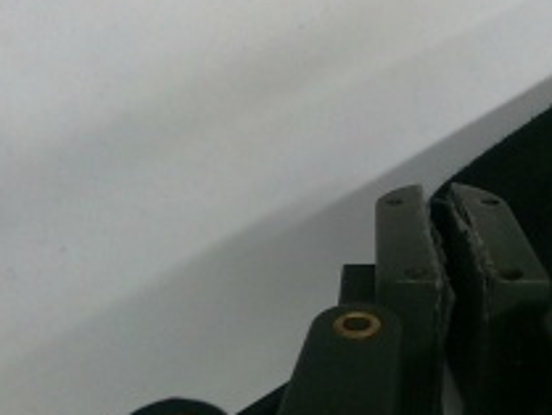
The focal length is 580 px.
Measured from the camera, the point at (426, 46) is 15.7 cm away.
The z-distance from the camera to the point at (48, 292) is 14.8 cm.
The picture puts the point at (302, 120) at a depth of 15.4 cm.
